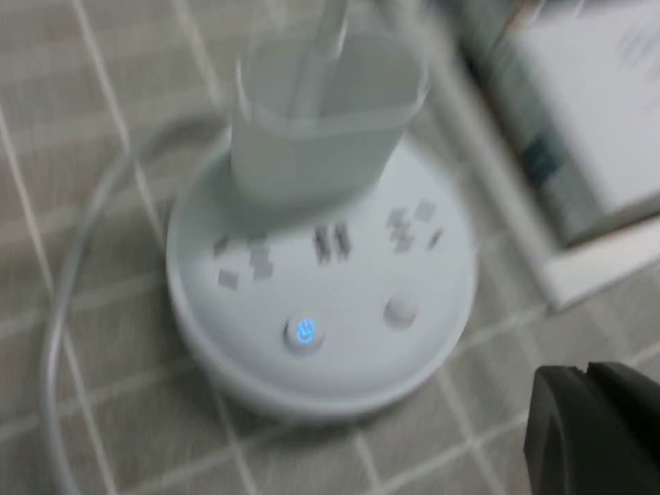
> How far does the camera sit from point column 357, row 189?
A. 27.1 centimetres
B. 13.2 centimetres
A.
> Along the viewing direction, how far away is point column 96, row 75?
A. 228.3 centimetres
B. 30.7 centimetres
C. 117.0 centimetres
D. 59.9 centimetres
B.
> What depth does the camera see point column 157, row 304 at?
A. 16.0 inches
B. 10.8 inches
B.
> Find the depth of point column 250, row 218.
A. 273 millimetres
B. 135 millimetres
A.
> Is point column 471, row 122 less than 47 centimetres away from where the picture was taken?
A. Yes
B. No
A.
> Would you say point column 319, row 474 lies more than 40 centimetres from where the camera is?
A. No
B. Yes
A.
